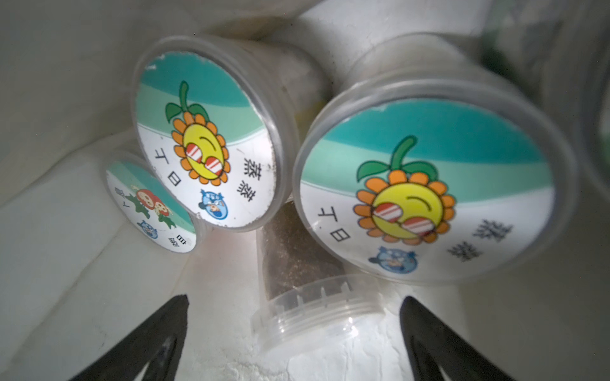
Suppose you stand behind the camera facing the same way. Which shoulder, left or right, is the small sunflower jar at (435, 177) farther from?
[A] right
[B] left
B

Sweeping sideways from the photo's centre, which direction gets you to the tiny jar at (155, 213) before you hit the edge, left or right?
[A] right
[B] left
B

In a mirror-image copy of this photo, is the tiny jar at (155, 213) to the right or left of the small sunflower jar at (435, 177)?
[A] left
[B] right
B

